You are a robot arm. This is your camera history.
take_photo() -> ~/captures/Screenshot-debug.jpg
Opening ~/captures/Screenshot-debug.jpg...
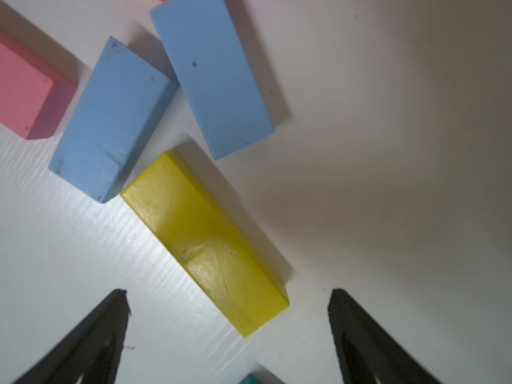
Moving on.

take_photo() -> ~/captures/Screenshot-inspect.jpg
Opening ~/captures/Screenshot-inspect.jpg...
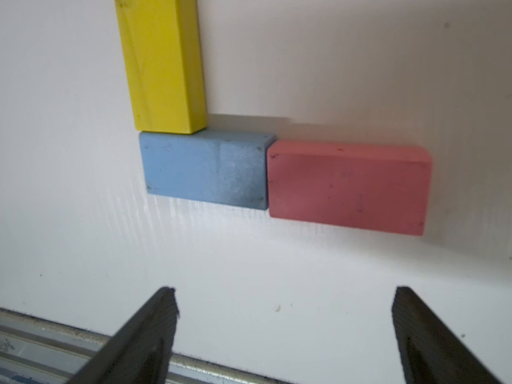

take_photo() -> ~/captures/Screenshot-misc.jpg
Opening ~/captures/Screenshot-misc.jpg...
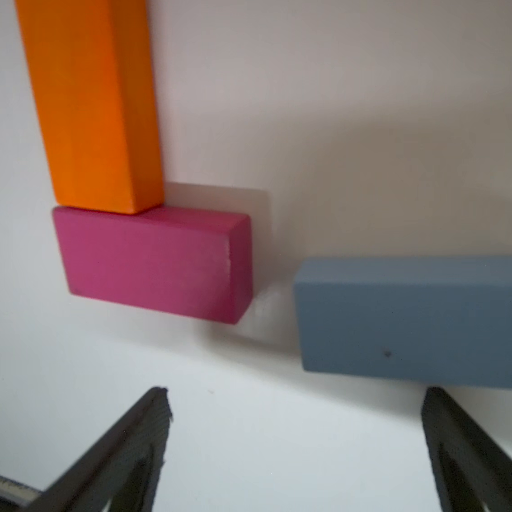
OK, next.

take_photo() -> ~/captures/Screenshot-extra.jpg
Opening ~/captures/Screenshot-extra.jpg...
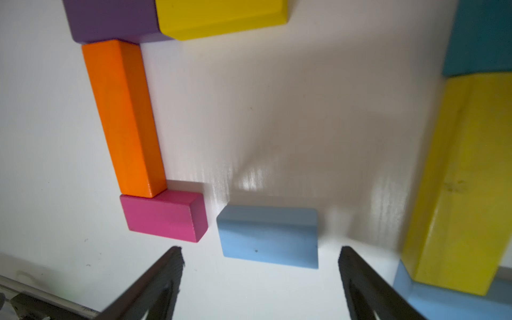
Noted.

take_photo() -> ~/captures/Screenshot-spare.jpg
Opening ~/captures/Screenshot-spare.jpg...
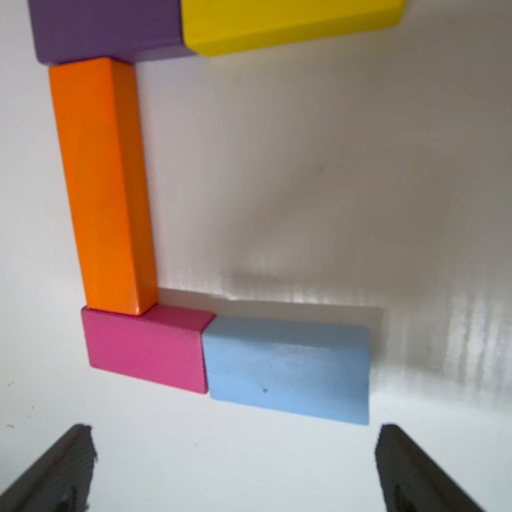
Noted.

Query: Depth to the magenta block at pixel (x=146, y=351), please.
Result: Approx. 5.5 in.
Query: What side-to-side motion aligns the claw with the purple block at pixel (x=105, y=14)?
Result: Left by 1.7 in.
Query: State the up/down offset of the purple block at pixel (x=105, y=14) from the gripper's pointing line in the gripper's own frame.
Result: Up by 4.3 in.
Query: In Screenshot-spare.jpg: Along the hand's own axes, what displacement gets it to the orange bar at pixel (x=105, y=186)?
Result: Left by 1.9 in; up by 2.2 in; forward by 2.4 in.
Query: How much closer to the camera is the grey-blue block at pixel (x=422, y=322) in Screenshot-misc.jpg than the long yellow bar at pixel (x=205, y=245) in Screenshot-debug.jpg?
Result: 1.4 in.
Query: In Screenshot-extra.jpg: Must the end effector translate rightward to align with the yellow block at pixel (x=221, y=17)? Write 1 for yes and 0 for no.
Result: 0
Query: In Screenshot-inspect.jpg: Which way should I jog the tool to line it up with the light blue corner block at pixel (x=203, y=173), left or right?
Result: Left.
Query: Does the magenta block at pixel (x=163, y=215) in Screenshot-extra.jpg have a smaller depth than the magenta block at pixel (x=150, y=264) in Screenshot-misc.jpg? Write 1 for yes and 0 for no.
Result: 0
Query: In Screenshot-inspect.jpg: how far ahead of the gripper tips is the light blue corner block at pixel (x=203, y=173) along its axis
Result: Approx. 1.6 in.
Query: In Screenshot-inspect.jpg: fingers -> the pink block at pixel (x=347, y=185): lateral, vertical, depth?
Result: Right by 1.0 in; up by 1.2 in; forward by 1.1 in.
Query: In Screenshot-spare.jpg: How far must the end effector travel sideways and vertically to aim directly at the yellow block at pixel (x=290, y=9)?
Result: Right by 0.6 in; up by 4.2 in.
